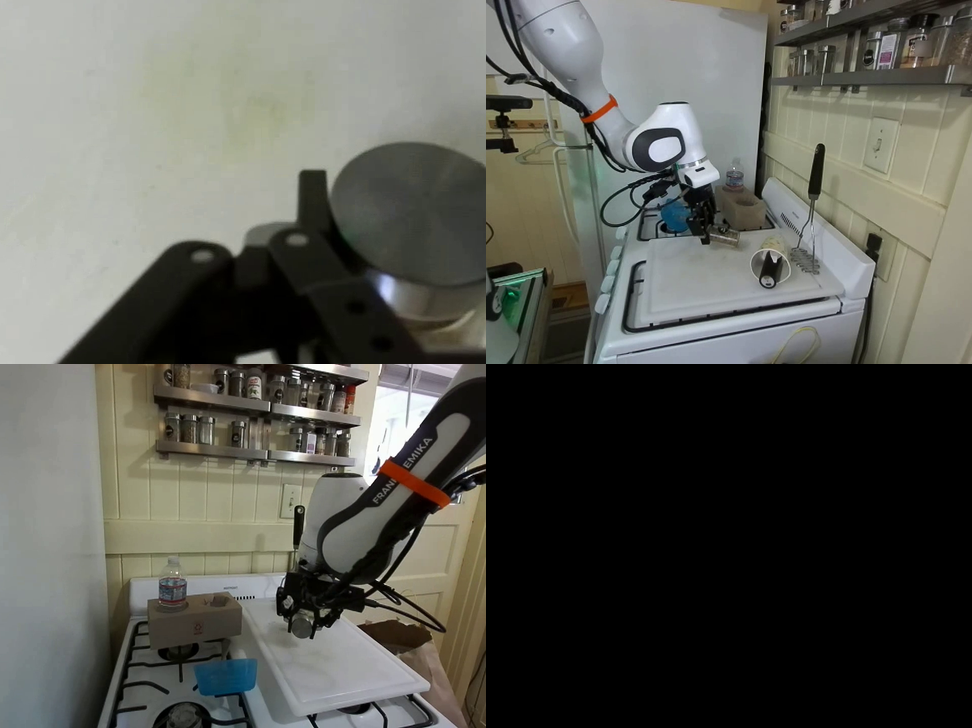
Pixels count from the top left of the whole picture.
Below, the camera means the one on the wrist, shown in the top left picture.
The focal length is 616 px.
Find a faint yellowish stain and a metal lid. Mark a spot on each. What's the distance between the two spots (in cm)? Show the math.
Faint yellowish stain: pixel (254, 114), depth ≈ 19.4 cm
Metal lid: pixel (426, 210), depth ≈ 13.8 cm
Gap across the image ≈ 4.9 cm
Depth gap = 19.4 - 13.8 = 5.6 cm
Straight-line distance = √(gap across the image² + depth gap²) = √(4.9² + 5.6²) = 7.4 cm
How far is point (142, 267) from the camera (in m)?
0.221
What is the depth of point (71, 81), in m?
0.181
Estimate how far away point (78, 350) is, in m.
0.093
